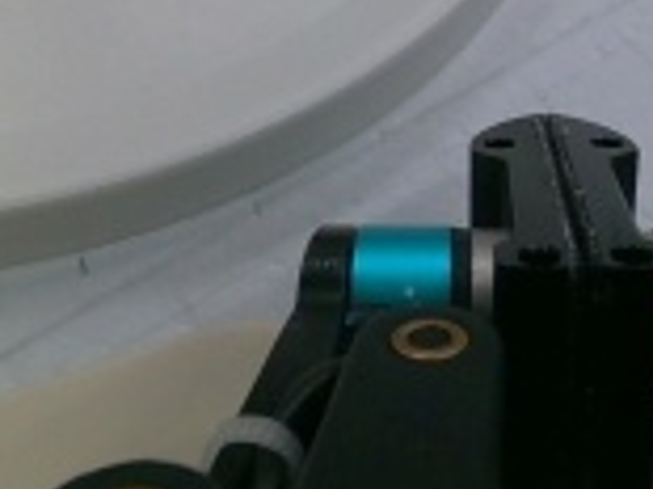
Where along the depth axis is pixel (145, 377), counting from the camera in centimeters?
about 11.4 cm
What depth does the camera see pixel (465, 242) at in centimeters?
about 8.4 cm
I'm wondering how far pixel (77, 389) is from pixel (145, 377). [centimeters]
about 0.8 cm
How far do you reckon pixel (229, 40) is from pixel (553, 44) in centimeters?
about 5.1 cm
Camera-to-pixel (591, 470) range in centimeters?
about 7.9 cm
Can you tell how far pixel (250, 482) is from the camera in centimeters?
about 6.7 cm
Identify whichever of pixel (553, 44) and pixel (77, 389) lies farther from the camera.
pixel (553, 44)
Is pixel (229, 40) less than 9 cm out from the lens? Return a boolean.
false
